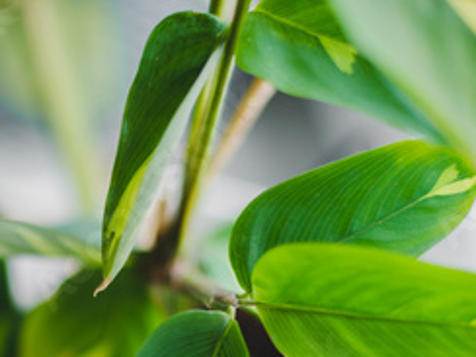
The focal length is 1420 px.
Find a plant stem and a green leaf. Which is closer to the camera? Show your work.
Plant stem: at (213, 110), depth ≈ 35.6 cm
Green leaf: at (155, 123), depth ≈ 31.3 cm
Depths: 31.3 < 35.6
Answer: green leaf
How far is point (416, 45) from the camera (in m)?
0.267
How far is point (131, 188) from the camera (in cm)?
31.1
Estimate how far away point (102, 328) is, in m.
0.417
